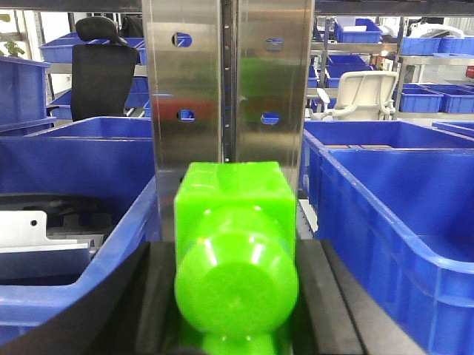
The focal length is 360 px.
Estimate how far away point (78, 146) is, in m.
0.654
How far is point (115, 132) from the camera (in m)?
1.015
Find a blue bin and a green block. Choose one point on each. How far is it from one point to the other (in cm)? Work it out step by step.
Blue bin: at (404, 258), depth ≈ 29.6 cm
Green block: at (238, 279), depth ≈ 8.2 cm
Difference across the image ≈ 15.0 cm
Depth difference = 29.6 - 8.2 = 21.4 cm
Straight-line distance = √(difference across the image² + depth difference²) = √(15.0² + 21.4²) = 26.1 cm
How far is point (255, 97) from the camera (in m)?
0.250
